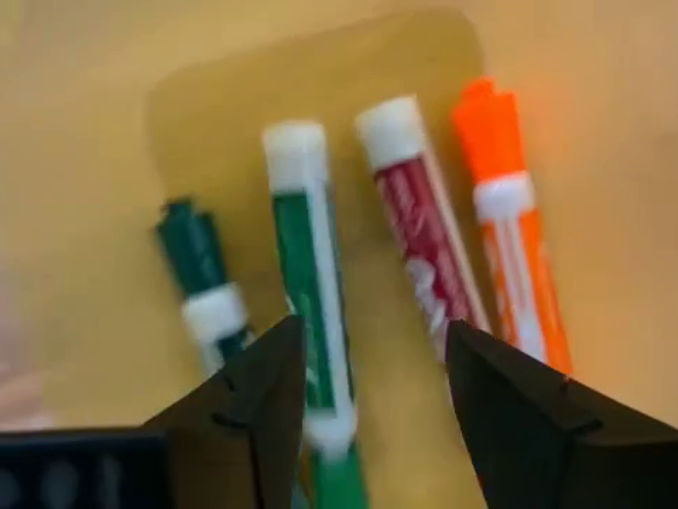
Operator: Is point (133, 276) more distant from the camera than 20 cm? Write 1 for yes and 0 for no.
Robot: 0
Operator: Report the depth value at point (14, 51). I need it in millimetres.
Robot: That's 141 mm.
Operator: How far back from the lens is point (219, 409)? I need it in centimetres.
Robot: 6.3 cm from the camera.
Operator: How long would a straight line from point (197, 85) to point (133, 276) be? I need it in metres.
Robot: roughly 0.064 m
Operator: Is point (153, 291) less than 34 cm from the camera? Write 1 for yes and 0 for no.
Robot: 1
